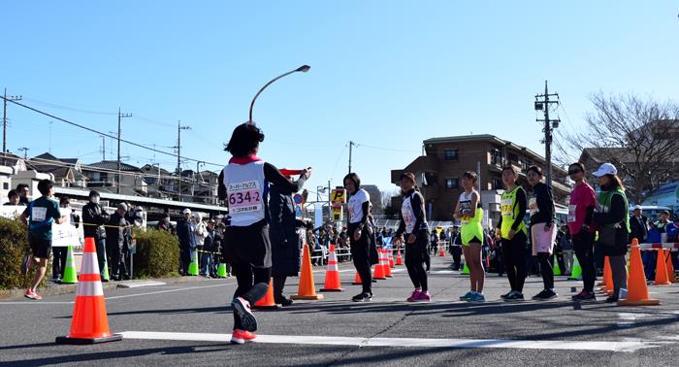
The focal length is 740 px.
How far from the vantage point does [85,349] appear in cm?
558

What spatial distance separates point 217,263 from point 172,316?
14242 mm

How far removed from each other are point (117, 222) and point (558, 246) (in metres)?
12.6

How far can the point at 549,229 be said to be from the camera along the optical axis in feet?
32.2

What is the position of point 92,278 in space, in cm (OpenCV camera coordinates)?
(-203, 78, 611)

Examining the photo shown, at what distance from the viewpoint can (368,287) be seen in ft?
34.0

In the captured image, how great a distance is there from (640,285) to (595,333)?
3259 mm

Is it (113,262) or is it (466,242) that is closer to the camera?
(466,242)

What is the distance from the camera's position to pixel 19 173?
3189 cm

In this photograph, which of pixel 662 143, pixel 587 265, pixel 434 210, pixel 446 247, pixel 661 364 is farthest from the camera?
pixel 434 210

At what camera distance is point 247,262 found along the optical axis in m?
5.96

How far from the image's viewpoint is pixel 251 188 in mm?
6027

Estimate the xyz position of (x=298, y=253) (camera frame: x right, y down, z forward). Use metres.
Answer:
(-0.56, 0.95, 10.00)

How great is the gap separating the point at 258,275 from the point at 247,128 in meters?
1.20

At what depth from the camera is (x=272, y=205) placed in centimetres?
961

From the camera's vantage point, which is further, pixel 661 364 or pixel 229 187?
pixel 229 187

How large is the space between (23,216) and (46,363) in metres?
7.15

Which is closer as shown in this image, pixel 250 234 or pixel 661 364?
pixel 661 364

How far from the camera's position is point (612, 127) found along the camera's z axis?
141ft

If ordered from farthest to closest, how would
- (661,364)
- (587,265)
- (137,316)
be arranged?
(587,265), (137,316), (661,364)

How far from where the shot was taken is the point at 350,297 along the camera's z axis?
1110cm

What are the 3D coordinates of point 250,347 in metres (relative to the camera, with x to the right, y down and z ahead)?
(-0.67, 1.23, 5.61)

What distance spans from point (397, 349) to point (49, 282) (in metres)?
11.3
